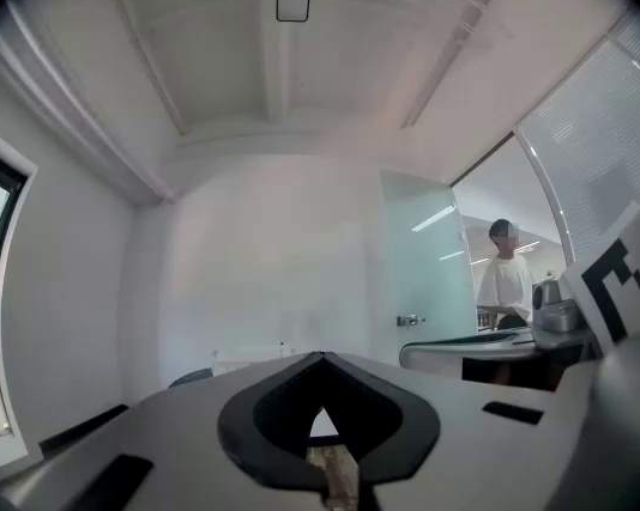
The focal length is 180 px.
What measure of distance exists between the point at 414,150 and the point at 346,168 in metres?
1.13

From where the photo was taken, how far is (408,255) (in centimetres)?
138.3

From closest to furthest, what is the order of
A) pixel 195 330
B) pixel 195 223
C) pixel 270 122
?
pixel 195 330 → pixel 195 223 → pixel 270 122

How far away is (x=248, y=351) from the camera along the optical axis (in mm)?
795

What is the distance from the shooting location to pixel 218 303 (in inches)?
47.18

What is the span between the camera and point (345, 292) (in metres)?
1.32

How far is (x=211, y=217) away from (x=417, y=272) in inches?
68.78

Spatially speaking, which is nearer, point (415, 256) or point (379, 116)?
point (415, 256)

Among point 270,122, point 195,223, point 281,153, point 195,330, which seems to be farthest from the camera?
point 270,122

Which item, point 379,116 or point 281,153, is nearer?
point 281,153

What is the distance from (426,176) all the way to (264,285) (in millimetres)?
1999

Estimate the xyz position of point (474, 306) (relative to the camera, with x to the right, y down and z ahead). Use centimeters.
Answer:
(142.5, 46.4, 133.7)

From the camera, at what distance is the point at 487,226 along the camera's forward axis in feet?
6.19

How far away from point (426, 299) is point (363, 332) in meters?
0.57

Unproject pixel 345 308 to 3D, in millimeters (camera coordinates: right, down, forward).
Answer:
(190, 388, 1290)

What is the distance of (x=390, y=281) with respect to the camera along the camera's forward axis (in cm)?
130.8

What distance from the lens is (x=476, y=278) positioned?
1.51 metres

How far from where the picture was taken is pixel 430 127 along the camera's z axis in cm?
199.2

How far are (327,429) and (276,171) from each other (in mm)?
2092

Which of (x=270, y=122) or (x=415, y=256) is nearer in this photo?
(x=415, y=256)

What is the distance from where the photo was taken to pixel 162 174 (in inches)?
56.05

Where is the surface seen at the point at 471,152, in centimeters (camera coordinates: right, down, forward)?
(180.3, -125.3, 163.0)

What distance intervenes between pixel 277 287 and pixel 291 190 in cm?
81.9
